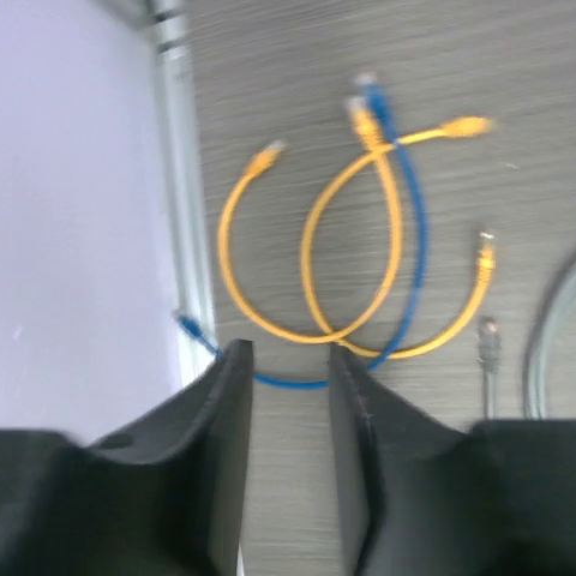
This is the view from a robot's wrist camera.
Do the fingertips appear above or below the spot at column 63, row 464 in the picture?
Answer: In the picture, the fingertips are above the spot at column 63, row 464.
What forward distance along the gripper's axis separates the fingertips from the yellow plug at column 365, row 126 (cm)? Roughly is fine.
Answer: That'd be 28 centimeters.
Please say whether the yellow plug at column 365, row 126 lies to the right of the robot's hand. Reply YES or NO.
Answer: YES
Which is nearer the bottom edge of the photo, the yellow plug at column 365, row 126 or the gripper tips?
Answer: The gripper tips are closer to the bottom edge than the yellow plug at column 365, row 126.
